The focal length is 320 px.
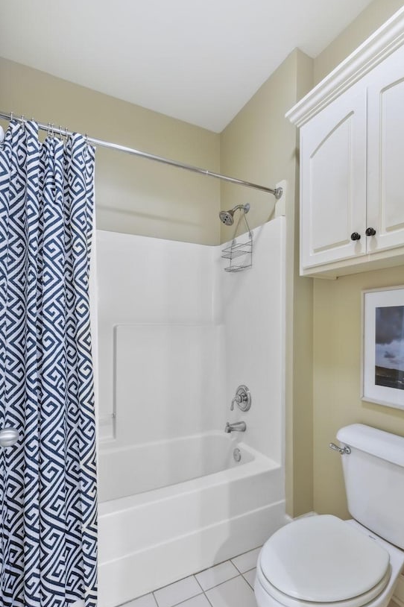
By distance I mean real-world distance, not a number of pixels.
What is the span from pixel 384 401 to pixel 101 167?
2.16 m

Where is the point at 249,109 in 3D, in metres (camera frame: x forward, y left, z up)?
(2.26, -0.32, 1.29)

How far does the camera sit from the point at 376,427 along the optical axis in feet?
4.64

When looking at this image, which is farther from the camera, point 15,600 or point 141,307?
point 141,307

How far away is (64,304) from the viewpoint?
1.24 m

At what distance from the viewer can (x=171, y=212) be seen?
2.45 meters

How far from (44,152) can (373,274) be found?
4.85 ft

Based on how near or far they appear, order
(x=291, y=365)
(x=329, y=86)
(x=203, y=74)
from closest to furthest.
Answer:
(x=329, y=86)
(x=291, y=365)
(x=203, y=74)

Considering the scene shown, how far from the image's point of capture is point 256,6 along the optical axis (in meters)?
1.64

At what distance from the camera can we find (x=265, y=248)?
1940 mm

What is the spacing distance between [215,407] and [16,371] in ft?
4.98

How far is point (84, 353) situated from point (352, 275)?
4.24ft

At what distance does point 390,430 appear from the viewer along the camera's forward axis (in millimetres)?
1349

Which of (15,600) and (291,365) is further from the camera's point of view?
(291,365)

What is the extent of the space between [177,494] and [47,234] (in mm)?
1241

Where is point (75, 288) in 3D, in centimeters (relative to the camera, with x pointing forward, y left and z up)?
(128, 48, 5)

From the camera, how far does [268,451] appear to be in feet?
5.89

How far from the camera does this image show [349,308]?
1.60 m

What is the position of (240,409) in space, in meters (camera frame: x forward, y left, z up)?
(2.09, -0.25, -0.70)

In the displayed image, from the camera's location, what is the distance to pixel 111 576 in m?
1.31

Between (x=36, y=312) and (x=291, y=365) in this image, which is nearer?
(x=36, y=312)

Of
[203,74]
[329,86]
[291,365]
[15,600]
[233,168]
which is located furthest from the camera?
[233,168]

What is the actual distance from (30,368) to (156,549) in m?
0.98
